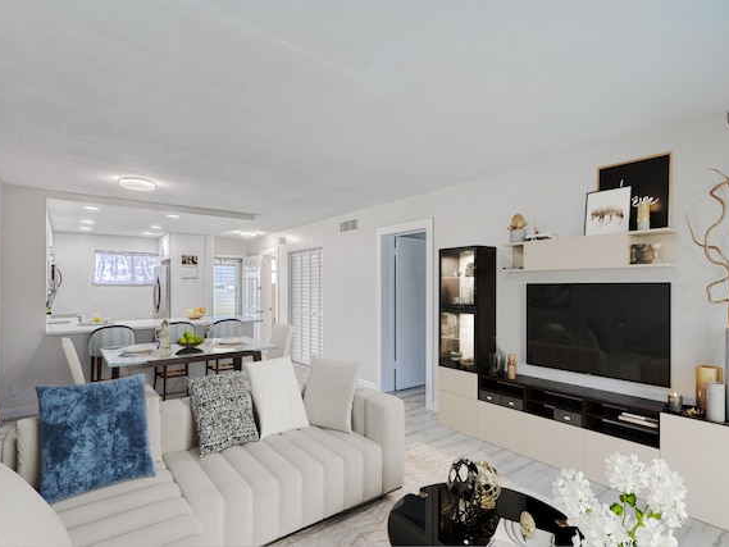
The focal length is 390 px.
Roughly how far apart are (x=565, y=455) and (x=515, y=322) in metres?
1.19

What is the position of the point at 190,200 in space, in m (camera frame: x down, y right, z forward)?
(-0.94, -2.26, 5.04)

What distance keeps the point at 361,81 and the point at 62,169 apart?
3262 mm

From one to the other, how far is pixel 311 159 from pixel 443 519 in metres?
2.80

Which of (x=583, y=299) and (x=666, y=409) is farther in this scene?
(x=583, y=299)

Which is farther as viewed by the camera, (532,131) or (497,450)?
(497,450)

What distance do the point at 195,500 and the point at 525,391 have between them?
2.71 metres

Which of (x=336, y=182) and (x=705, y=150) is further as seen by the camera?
(x=336, y=182)

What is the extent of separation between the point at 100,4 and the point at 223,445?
7.45 ft

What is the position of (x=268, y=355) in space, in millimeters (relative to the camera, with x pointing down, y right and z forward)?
(1090, -1282, 5195)

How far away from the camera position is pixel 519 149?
3.26m

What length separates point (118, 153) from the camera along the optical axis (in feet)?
10.6

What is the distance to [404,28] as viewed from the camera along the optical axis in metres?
1.70

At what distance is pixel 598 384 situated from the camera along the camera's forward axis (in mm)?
3263

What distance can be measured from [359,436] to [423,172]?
8.18 feet

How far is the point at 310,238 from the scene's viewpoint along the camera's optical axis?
6843 mm

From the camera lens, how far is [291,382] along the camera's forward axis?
9.28 ft

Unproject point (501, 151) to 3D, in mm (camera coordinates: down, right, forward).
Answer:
(-1011, 1134, 3314)

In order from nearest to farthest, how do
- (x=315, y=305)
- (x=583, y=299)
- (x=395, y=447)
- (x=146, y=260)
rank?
1. (x=395, y=447)
2. (x=583, y=299)
3. (x=315, y=305)
4. (x=146, y=260)

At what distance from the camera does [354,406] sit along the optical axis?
9.14 feet

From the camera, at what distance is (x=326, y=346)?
6.39m

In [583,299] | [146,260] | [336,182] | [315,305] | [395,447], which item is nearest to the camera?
[395,447]

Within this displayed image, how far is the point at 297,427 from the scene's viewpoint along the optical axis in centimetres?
271
